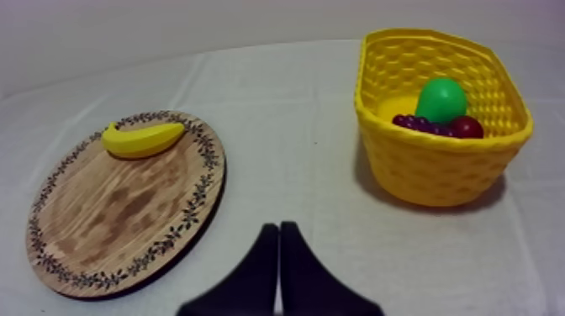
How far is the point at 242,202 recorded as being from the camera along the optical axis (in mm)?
341

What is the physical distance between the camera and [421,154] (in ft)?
0.814

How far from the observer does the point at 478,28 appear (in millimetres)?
556

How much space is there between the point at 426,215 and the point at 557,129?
287 millimetres

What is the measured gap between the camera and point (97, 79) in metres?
0.627

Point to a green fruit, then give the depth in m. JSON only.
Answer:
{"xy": [441, 99], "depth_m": 0.349}

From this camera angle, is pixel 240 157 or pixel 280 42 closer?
pixel 240 157

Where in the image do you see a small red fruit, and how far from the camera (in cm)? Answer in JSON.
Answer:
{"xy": [467, 127], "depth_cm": 32.3}

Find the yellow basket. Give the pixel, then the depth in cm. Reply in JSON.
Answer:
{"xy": [436, 172], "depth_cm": 25.8}

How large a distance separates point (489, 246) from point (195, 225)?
0.958 feet

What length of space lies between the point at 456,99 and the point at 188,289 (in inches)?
13.78

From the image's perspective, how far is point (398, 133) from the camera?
0.245 meters

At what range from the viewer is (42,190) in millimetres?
382

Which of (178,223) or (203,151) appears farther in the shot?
(203,151)

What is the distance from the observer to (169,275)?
0.283 m

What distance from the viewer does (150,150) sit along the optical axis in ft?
1.313

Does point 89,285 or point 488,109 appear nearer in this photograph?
point 89,285

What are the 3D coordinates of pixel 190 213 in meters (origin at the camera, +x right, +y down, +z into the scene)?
(-0.105, 0.056, 0.327)

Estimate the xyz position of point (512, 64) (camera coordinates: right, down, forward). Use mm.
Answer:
(425, -183, 507)

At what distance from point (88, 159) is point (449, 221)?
481 mm
